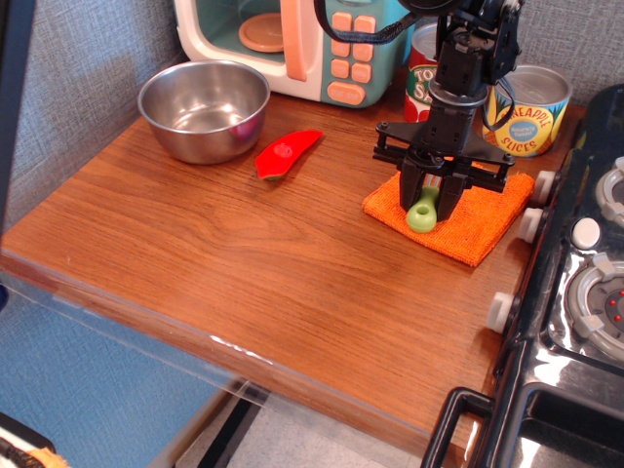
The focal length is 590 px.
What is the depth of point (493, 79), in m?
0.387
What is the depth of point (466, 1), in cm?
32.8
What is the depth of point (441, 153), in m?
0.429
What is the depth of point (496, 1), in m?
0.343
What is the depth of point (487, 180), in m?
0.440
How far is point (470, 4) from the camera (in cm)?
33.6
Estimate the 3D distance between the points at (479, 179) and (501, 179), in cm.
1.6
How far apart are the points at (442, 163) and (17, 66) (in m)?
0.348
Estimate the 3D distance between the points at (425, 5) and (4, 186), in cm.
22.6
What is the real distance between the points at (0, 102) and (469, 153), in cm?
34.2
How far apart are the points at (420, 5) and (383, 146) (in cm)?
16.4
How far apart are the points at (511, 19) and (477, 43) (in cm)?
2.8
